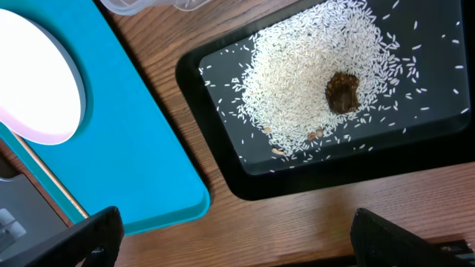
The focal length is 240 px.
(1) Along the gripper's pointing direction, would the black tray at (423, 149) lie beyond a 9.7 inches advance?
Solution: nope
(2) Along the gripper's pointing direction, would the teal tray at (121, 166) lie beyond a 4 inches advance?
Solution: yep
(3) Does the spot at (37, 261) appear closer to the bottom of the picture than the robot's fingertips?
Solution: yep
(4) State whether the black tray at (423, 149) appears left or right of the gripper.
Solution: right
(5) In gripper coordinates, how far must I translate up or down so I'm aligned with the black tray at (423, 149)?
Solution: down by 2.0 inches
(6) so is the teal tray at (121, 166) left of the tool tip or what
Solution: yep
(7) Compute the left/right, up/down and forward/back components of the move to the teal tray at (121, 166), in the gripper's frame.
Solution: left by 7.2 inches / down by 5.3 inches / forward by 9.8 inches
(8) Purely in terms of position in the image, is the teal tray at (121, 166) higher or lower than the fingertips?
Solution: higher
